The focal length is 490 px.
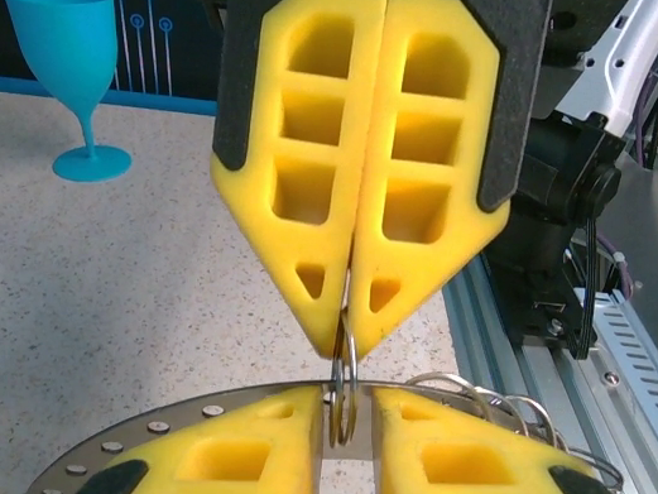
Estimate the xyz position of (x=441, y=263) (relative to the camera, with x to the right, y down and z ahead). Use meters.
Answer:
(0.018, 0.003, 0.081)

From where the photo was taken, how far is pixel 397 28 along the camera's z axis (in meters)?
0.08

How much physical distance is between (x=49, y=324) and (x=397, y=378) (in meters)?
0.24

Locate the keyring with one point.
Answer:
[351,404]

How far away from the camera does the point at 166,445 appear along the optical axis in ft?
0.23

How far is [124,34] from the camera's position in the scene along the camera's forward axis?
644mm

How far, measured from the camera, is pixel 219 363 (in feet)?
1.09

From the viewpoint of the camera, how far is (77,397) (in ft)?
0.99

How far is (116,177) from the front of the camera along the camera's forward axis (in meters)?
0.50

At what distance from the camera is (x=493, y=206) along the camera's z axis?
78 mm

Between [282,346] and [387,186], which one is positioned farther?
[282,346]

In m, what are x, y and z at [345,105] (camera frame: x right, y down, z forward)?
(0.003, -0.023, 0.078)

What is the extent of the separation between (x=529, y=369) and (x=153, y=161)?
420mm

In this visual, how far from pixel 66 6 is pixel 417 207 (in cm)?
41.5

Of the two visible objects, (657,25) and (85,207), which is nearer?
(657,25)

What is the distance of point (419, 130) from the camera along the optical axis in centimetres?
8.2

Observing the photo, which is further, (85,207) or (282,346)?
(85,207)

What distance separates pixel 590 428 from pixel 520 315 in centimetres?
9.5
